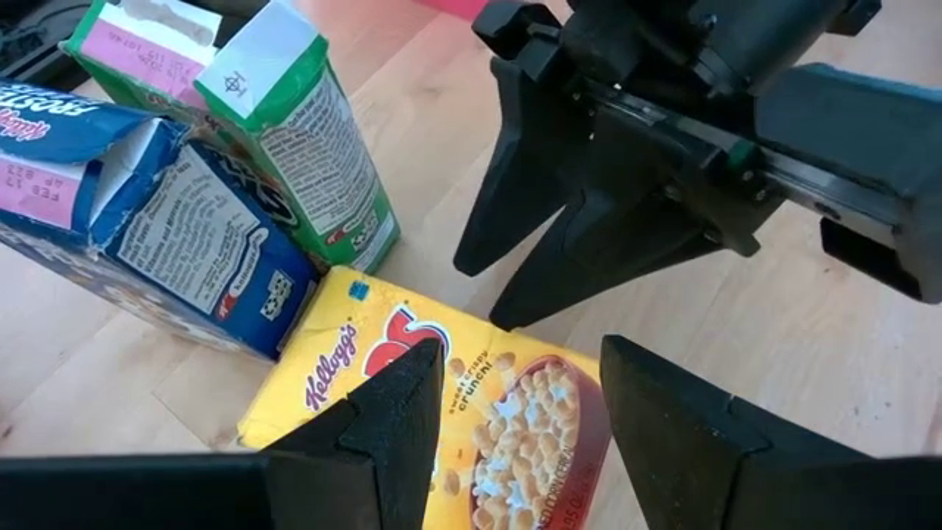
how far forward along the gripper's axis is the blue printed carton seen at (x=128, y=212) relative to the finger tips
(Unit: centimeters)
2.1 cm.
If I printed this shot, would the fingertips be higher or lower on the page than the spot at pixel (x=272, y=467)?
Higher.
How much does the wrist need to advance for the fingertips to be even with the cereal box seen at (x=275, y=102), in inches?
1.7 in.
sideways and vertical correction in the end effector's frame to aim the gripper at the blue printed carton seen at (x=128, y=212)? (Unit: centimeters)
9.9 cm to the left / 2.8 cm up.
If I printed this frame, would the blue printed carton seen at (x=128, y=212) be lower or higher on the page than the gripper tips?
Higher.
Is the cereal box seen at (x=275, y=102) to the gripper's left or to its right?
Left.
